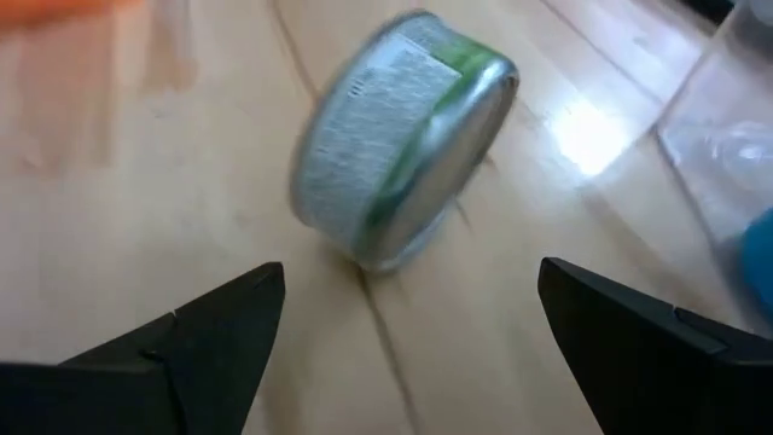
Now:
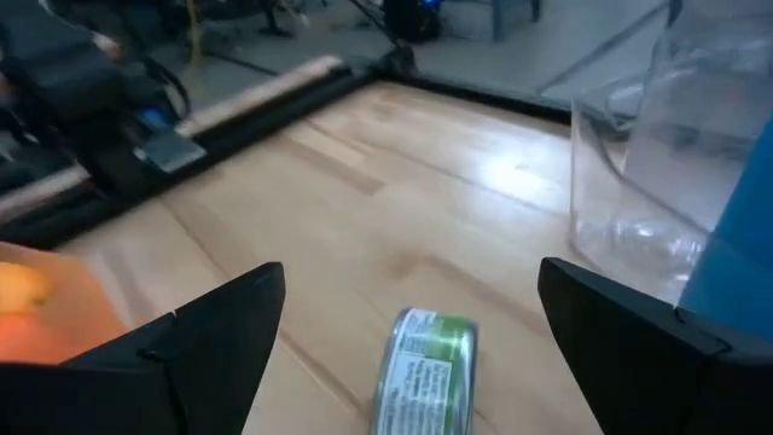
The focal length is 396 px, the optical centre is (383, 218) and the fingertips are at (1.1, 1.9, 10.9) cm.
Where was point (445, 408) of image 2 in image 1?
[422, 118]
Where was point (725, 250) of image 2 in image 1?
out of view
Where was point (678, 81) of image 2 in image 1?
out of view
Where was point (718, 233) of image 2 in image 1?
out of view
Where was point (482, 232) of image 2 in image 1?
[567, 81]
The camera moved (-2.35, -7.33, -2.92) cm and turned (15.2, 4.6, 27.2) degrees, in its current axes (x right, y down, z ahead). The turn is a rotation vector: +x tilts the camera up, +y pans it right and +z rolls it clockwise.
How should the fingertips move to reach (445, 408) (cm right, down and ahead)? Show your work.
In image 1: (422, 118)
Lens distortion: small
With the camera's turn undone = (422, 118) rotated by (-15.2, -4.6, -27.2) degrees = (366, 222)
Disparity in y = 222 − 408 = -186 px
Pixels from centre = 222 − 218 = 4 px
Depth = (focal length × move down − pixels from centre × move ahead) ÷ disparity = (396 × (-7.33) − 4 × (-2.92)) ÷ (-186) = (-2902.68 − (-11.68)) ÷ (-186) = -2891 ÷ (-186) = 15.5 cm
Right of the camera = (x − centre x) × depth ÷ focal length = (445 − 383) × 15.5 ÷ 396 = 2.4 cm
Down from the camera = (y − centre y) × depth ÷ focal length = (408 − 218) × 15.5 ÷ 396 = 7.4 cm
Offset = (right, down, depth) − fingertips = (2.4, 7.4, 15.5) − (1.1, 1.9, 10.9) = (1.3, 5.5, 4.6) cm
Would the fingertips close on that exact spot? no
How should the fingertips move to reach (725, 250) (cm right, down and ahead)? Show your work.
In image 1: out of view, so can't triangulate
Estimated depth ≈ 18.1 cm
Right of the camera ≈ 15.9 cm
Down from the camera ≈ 1.5 cm
Offset = (right, down, depth) − fingertips = (15.9, 1.5, 18.1) − (1.1, 1.9, 10.9) = (14.8, -0.4, 7.2) cm
Would the fingertips close on that exact spot? no
